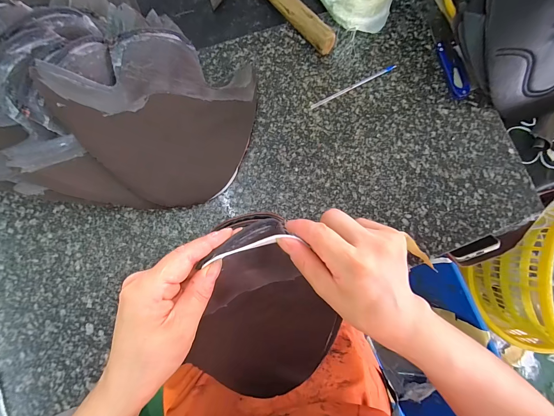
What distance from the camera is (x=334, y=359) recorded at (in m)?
0.38

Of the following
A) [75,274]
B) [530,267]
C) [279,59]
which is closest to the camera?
[75,274]

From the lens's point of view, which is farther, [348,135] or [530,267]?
[530,267]

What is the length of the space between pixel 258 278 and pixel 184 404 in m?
0.25

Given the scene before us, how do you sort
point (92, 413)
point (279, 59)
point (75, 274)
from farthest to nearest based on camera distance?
point (279, 59) > point (75, 274) > point (92, 413)

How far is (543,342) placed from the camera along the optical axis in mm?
748

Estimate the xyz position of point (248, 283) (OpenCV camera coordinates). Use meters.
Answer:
(-0.027, 0.071, 0.255)

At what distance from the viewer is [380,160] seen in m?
0.33

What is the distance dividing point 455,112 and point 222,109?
0.971ft

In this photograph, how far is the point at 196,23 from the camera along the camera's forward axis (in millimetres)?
363

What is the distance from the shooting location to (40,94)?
25.3 centimetres

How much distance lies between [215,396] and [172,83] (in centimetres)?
40.7

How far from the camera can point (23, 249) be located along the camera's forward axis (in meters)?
0.30

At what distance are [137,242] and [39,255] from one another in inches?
4.22

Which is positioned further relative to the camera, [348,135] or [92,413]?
[348,135]

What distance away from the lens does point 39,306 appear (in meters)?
0.29

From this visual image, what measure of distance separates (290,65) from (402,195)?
21.7cm

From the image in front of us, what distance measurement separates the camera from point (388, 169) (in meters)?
0.33

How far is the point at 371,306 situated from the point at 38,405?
0.35m

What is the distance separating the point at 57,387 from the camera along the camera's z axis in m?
0.28

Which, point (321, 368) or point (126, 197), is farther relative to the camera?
point (321, 368)

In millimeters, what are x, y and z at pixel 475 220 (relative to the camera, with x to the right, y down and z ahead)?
(243, 16, 328)

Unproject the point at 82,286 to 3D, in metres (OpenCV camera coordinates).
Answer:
(-0.215, 0.087, 0.297)
